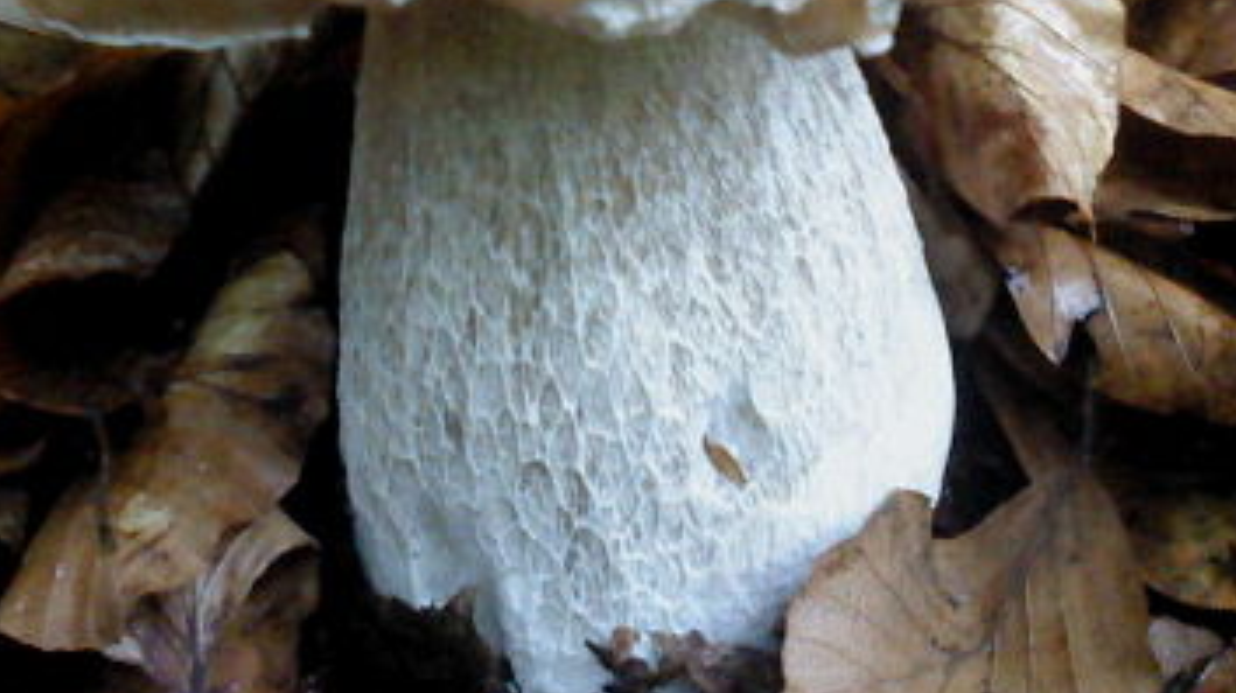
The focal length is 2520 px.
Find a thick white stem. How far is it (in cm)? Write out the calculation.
Location: (621, 330)
Edges: (586, 43), (656, 624)
Span in the image = √((656 − 586)² + (624 − 43)²) = 585 px
Actual span ≈ 6.8 cm
Depth = focal length × actual span / span in the image = 2520 × 6.8 / 585 = 29.3 cm
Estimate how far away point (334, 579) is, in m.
0.326
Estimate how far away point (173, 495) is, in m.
0.313
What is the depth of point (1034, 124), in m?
0.328
